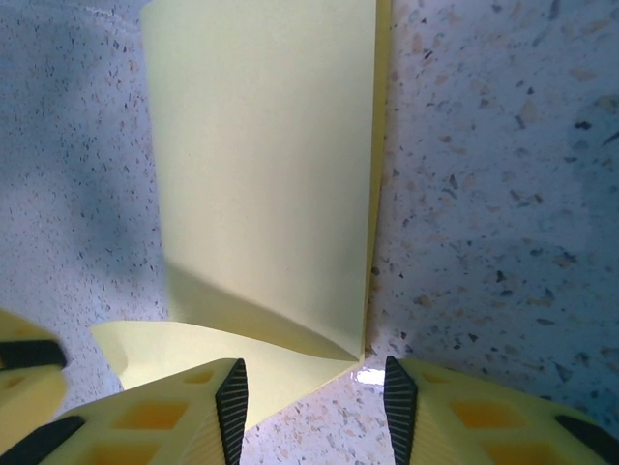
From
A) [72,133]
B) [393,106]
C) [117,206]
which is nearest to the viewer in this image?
[393,106]

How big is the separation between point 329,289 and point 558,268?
0.181 feet

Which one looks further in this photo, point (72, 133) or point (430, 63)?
point (72, 133)

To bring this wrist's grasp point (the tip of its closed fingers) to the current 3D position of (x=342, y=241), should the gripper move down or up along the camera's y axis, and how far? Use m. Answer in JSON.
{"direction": "up", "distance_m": 0.033}

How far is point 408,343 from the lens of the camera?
0.312 feet

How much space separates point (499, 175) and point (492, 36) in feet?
0.09

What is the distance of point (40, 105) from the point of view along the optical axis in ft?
0.74

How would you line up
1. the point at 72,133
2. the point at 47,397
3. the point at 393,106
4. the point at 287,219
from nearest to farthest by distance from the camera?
1. the point at 393,106
2. the point at 287,219
3. the point at 47,397
4. the point at 72,133

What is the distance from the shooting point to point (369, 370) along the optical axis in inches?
4.09

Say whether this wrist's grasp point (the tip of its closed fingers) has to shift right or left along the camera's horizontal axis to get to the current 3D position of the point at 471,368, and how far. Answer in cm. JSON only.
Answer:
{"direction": "right", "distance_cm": 3.5}

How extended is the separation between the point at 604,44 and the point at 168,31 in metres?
0.13

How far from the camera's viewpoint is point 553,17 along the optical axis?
0.07 metres

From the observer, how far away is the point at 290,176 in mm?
107

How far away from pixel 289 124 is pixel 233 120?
2.3cm

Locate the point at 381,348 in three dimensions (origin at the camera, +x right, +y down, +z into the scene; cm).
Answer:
(1.9, 3.0, 10.0)

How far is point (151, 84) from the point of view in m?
0.14

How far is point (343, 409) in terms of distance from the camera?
0.369 ft

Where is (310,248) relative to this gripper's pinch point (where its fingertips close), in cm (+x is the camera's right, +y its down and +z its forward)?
(-0.1, -3.1, 1.5)

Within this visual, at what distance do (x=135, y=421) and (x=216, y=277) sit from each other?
0.07 m

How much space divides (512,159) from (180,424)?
77 millimetres

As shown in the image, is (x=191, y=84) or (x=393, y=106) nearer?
(x=393, y=106)

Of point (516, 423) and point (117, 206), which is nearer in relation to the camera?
point (516, 423)

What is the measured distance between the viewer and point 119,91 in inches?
6.44

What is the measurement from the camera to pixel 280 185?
0.11m

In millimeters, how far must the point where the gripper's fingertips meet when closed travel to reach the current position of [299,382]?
31

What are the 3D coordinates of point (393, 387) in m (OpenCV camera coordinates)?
(0.019, 0.035, 0.087)

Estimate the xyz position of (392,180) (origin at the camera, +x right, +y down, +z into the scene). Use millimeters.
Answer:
(19, -13, 90)
